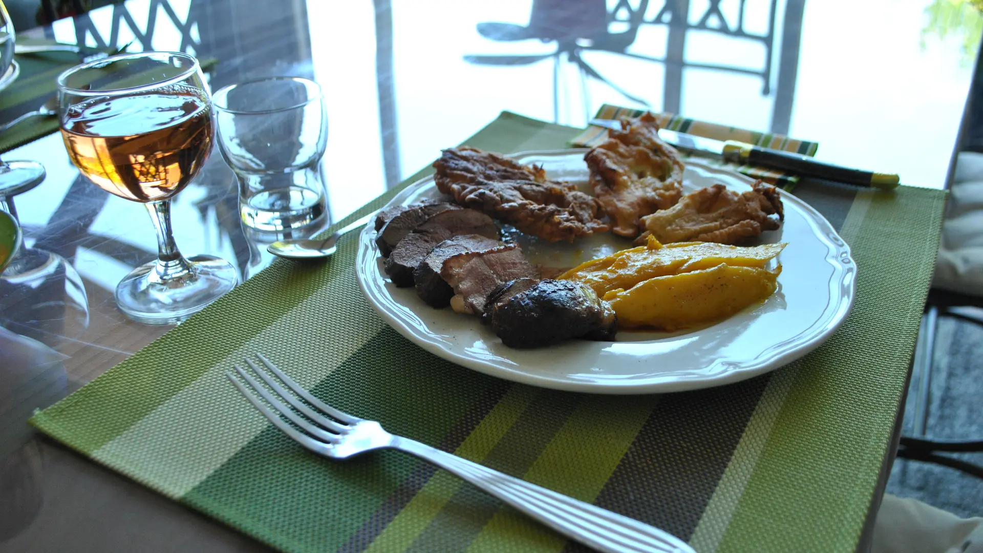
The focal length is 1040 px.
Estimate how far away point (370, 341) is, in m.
0.53
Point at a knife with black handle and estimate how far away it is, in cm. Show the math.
Pixel: (767, 157)
Opposite edges: (590, 122), (897, 184)
Apparent span = √((897 - 590)² + (184 - 122)²) = 313 px
Actual span ≈ 21.2 cm
Distance from the camera = focal length × actual span / apparent span = 1040 × 21.2 / 313 = 70.4 cm
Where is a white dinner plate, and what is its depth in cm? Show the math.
Pixel: (638, 351)
Opposite edges: (379, 311), (850, 299)
Apparent span = √((850 - 379)² + (311 - 299)²) = 471 px
Actual span ≈ 22.8 cm
Distance from the camera = focal length × actual span / apparent span = 1040 × 22.8 / 471 = 50.3 cm
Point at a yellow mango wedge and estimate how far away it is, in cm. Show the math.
Pixel: (665, 262)
Opposite edges: (557, 277), (784, 246)
Apparent span = √((784 - 557)² + (277 - 246)²) = 229 px
Actual span ≈ 12.0 cm
Distance from the camera = focal length × actual span / apparent span = 1040 × 12.0 / 229 = 54.5 cm
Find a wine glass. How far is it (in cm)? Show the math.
Pixel: (147, 164)
Opposite edges: (121, 56), (182, 318)
Apparent span = √((182 - 121)² + (318 - 56)²) = 269 px
Actual span ≈ 14.0 cm
Distance from the camera = focal length × actual span / apparent span = 1040 × 14.0 / 269 = 54.1 cm
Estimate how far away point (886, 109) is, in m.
0.81
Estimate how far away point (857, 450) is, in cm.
46.0
